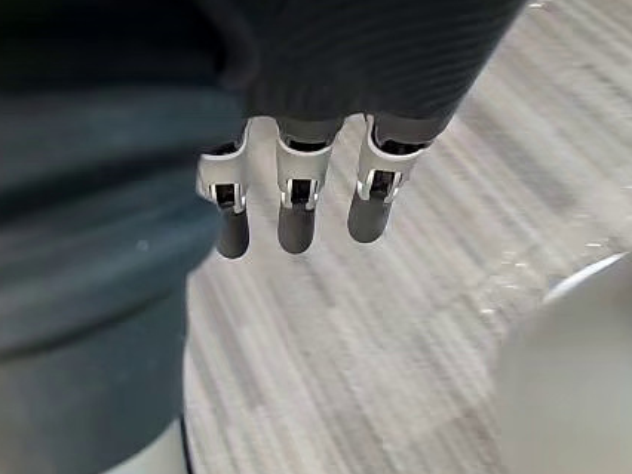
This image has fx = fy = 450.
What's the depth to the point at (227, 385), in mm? About 725 millimeters.
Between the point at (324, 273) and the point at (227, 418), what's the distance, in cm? About 29.0 centimeters.
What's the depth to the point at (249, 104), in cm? About 7.8 centimeters.
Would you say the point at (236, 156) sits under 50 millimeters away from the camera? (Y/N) N.
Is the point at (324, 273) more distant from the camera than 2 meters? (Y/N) N.
